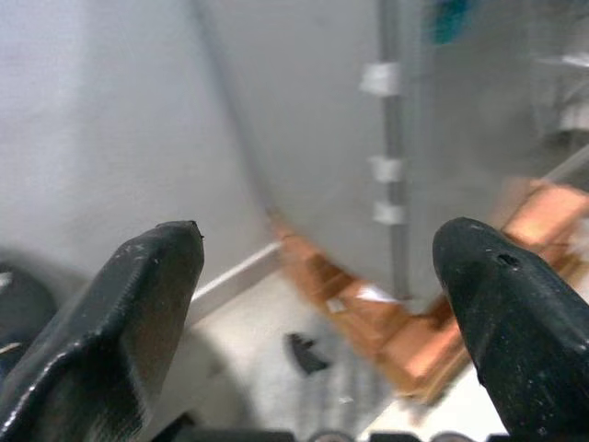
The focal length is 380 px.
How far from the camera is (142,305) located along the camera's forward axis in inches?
2.55

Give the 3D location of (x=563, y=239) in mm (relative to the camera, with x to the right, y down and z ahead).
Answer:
(618, 41, 861)

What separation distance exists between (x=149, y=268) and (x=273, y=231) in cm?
97.0

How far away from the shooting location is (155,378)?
75 millimetres

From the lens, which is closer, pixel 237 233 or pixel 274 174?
pixel 274 174

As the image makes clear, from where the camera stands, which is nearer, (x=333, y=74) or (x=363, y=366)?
(x=333, y=74)

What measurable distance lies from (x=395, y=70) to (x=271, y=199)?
0.542 meters

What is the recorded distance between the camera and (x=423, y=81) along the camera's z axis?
39.4cm

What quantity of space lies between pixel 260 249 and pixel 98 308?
3.281 ft

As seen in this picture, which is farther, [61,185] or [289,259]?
[289,259]

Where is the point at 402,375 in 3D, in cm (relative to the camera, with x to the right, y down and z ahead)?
(22.2, 32.3, 78.7)

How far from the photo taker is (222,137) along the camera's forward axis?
0.845 m

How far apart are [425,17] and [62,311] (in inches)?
15.41

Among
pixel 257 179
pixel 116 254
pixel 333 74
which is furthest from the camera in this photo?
pixel 257 179

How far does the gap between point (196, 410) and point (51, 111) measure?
2.256 feet

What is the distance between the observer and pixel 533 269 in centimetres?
7.1

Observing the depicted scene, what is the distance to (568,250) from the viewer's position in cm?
90.9

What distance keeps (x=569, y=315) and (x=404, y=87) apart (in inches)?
15.40

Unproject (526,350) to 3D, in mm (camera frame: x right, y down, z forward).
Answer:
(40, 22, 65)

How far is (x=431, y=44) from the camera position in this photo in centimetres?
37.2

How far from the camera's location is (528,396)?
0.065 m

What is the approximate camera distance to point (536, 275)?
0.226ft

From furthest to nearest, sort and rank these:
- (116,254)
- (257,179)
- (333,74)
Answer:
1. (257,179)
2. (333,74)
3. (116,254)
